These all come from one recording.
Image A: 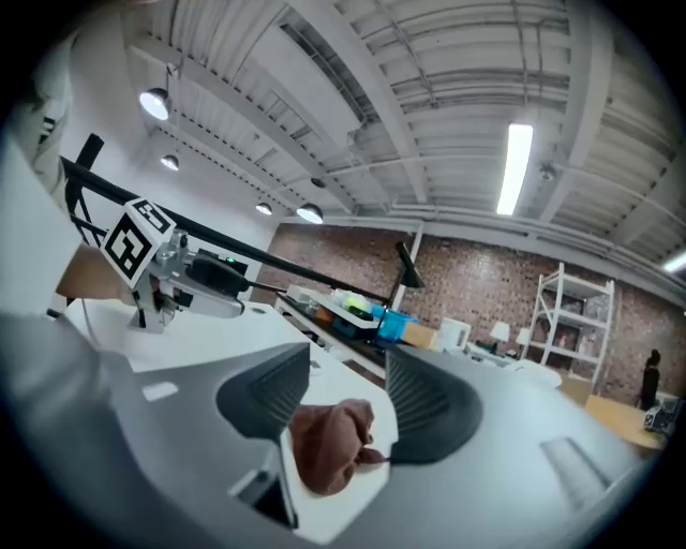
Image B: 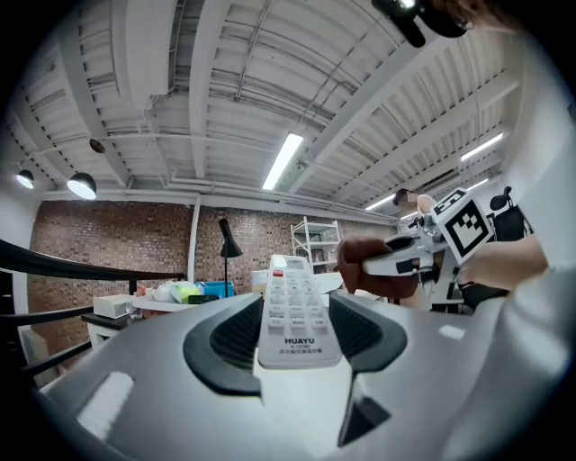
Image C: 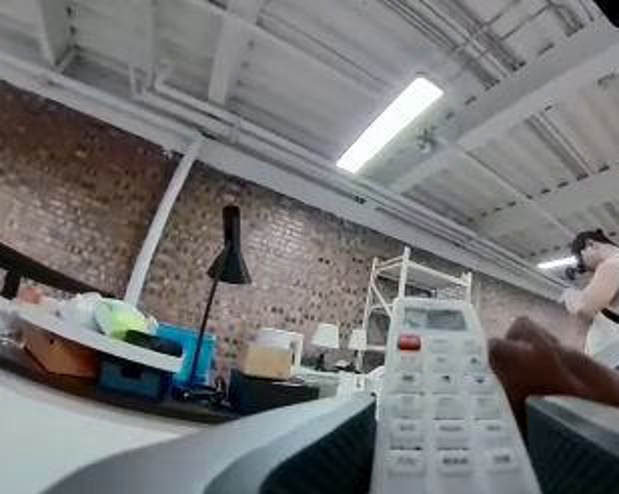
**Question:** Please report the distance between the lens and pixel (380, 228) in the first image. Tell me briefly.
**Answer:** It's roughly 3.55 m from the lens.

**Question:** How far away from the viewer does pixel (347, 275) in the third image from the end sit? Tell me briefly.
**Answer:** Looks like 3.68 m.

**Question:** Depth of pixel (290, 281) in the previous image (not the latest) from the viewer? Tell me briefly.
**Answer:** Roughly 0.11 m from the viewpoint.

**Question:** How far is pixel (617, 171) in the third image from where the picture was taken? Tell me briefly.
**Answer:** It's 1.88 m away.

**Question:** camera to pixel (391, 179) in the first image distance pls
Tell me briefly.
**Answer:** Pixel (391, 179) in the first image sits about 2.69 m away.

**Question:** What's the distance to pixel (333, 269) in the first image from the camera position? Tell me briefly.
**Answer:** Pixel (333, 269) in the first image sits about 3.98 m away.

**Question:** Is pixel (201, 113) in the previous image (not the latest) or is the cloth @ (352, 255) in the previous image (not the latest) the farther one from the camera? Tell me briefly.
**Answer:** The more distant is pixel (201, 113) in the previous image (not the latest).

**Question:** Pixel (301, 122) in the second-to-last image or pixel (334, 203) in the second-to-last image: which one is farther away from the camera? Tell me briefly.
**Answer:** pixel (334, 203) in the second-to-last image

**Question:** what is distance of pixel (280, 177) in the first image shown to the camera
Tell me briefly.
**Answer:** 4.03 m or so.

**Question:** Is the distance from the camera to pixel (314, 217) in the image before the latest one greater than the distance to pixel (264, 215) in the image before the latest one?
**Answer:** Yep.

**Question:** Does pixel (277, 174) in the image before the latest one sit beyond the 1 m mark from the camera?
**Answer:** Yep.

